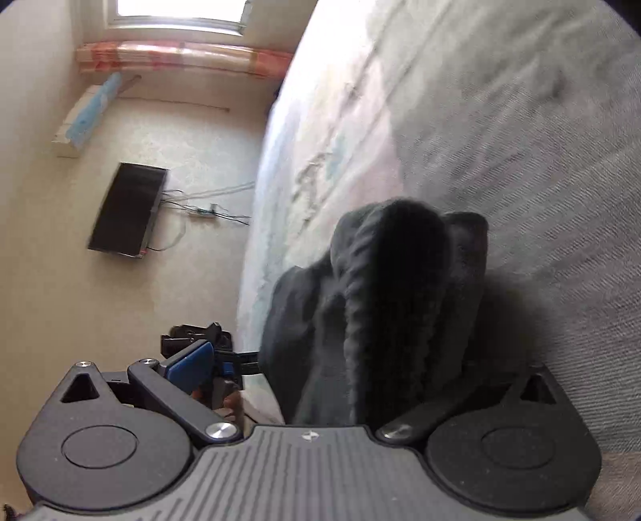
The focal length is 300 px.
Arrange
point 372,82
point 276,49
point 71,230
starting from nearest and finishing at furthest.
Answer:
point 372,82
point 71,230
point 276,49

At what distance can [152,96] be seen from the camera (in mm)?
2192

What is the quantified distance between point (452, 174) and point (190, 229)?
206.8cm

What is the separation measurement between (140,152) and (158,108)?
56.7 centimetres

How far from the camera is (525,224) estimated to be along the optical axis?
10.4 cm

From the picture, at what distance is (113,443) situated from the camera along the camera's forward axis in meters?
0.046

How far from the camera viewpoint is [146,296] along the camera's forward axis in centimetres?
175.0

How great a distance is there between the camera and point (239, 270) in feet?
6.579

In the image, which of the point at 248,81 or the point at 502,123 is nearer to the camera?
the point at 502,123

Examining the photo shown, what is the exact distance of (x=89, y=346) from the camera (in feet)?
4.992

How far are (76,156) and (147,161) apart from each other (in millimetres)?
725

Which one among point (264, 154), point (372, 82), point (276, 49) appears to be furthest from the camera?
point (276, 49)

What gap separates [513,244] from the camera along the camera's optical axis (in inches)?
4.31

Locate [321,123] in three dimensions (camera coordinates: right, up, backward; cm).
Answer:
(1.8, 25.7, -45.7)

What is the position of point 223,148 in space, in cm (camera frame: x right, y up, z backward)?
(-73.2, 107.3, -226.6)

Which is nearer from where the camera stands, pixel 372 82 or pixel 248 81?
pixel 372 82

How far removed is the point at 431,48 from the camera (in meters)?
0.170

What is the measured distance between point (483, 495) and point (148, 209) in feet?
7.229

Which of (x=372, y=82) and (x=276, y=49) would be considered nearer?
(x=372, y=82)

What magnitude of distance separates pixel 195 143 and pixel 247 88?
2.407 ft

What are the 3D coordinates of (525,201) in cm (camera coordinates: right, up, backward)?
(9.4, 3.3, -10.4)

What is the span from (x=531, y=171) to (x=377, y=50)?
277 millimetres

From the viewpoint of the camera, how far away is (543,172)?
0.305 feet
